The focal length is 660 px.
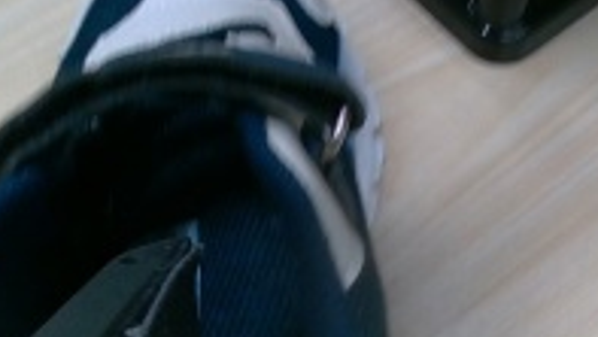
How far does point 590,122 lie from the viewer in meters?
0.20

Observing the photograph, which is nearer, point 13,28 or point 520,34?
point 520,34

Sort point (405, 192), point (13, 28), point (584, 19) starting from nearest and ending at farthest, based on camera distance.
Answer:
point (405, 192) < point (584, 19) < point (13, 28)

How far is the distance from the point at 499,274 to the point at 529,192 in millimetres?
28

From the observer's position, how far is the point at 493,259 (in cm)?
18.3

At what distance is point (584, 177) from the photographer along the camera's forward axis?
190 mm

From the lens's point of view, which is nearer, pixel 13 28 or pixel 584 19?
pixel 584 19

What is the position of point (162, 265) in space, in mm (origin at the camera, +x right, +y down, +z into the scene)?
(-19, 14, 93)

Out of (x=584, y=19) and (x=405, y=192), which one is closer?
(x=405, y=192)

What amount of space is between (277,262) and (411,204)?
4.7cm

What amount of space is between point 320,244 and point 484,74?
0.11 meters

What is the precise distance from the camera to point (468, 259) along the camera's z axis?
18.4 cm

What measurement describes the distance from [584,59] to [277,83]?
117mm

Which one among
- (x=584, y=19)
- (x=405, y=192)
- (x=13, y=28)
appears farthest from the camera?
(x=13, y=28)

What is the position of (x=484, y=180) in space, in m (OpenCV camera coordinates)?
(0.056, 0.004, 0.194)

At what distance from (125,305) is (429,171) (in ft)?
0.43

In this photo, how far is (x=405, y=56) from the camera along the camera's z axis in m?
0.22

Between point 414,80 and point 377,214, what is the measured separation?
0.158ft

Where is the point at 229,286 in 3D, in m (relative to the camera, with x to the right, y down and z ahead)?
(-0.017, 0.030, 0.169)

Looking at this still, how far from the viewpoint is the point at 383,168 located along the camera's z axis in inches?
7.89

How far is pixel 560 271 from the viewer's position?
178 mm

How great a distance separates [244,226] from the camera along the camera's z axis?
174 millimetres

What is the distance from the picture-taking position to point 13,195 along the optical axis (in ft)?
0.48
